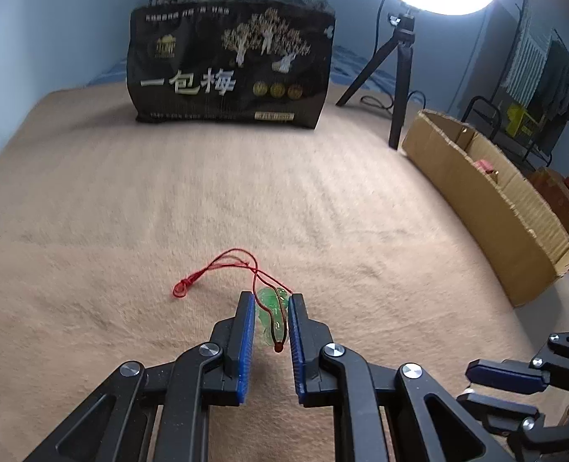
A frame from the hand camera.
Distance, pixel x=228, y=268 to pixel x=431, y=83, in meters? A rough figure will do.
approximately 2.13 metres
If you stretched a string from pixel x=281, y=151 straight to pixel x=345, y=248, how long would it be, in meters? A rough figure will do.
approximately 0.12 metres
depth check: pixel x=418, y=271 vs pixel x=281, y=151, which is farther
pixel x=281, y=151
